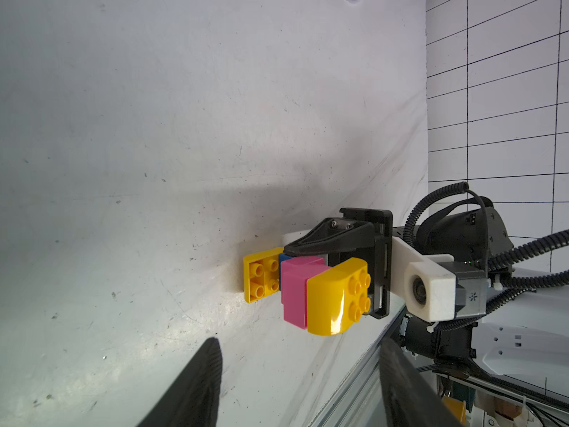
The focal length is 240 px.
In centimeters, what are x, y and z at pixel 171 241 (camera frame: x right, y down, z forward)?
(-7.5, 1.7, 16.8)

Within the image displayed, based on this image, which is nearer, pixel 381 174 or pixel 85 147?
pixel 85 147

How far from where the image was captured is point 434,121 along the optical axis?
2.116ft

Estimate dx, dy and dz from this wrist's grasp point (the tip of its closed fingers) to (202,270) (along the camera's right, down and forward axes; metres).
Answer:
(-0.068, -0.011, 0.089)

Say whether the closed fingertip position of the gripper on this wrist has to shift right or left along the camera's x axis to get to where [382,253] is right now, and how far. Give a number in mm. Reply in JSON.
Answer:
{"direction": "right", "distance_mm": 86}

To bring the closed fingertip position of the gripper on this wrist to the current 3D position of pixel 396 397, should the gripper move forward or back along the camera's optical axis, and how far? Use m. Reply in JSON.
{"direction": "back", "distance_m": 0.021}

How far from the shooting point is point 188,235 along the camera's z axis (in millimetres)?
176

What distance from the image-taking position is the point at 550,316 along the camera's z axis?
226 millimetres

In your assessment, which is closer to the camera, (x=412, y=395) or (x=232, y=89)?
(x=412, y=395)

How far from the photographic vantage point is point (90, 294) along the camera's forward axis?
0.139 metres

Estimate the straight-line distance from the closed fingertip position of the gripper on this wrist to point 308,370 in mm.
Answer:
218

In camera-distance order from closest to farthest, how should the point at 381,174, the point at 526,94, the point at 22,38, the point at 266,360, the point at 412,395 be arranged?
the point at 412,395
the point at 22,38
the point at 266,360
the point at 381,174
the point at 526,94

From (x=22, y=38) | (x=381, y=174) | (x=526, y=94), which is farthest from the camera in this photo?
(x=526, y=94)

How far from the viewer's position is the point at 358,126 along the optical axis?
35.6 centimetres

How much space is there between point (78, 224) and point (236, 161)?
10.7 centimetres

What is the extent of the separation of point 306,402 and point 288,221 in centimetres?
19.8

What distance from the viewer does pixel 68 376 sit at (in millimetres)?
133

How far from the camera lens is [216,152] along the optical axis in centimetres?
19.0

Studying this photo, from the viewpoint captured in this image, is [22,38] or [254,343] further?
[254,343]

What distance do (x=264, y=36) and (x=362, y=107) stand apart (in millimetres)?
202

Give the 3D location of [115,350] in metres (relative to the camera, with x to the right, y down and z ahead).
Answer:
(-0.097, 0.075, 0.147)

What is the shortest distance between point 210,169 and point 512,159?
72.0cm

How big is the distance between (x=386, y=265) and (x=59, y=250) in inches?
9.28

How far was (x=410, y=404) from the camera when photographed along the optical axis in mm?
64

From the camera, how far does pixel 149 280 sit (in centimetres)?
15.9

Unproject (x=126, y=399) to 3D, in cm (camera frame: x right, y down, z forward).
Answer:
(-9.4, 10.4, 15.1)

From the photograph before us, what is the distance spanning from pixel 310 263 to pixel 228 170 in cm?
9.6
